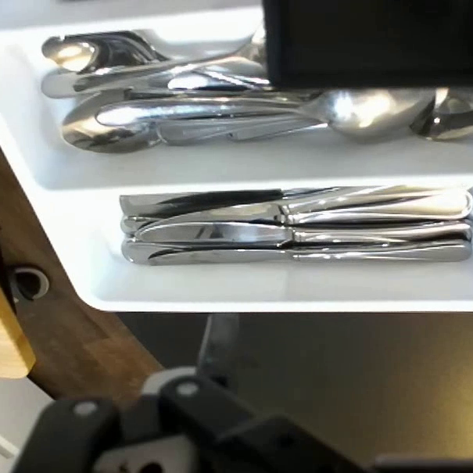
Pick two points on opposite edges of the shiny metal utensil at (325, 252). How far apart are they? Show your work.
Physical size: about 24.0 cm
Opposite edges: (122, 252), (471, 253)
Size in the image = sqrt((471 - 122)^2 + (253 - 252)^2) = 349 px
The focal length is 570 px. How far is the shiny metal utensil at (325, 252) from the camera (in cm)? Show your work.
Distance from the camera = focal length * physical size / size in the image = 570 * 24.0 / 349 = 39.2 cm
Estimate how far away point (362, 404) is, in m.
0.518
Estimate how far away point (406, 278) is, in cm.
37.7
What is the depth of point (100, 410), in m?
0.108
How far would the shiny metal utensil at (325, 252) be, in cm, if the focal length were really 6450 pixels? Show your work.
Distance from the camera = focal length * physical size / size in the image = 6450 * 24.0 / 349 = 443.6 cm
